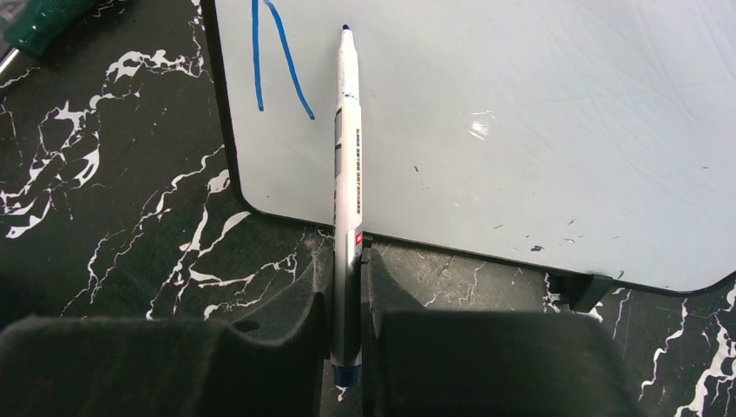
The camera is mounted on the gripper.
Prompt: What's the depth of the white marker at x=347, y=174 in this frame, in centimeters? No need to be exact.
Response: About 13 centimeters from the camera.

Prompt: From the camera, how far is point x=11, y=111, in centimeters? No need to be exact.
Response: Roughly 25 centimeters.

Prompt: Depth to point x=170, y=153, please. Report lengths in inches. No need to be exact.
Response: I'd say 10 inches.

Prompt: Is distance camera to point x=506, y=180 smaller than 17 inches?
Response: Yes

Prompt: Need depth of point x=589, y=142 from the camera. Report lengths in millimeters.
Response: It's roughly 165 millimeters from the lens.

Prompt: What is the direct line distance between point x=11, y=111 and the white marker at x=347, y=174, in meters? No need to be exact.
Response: I get 0.27 meters.

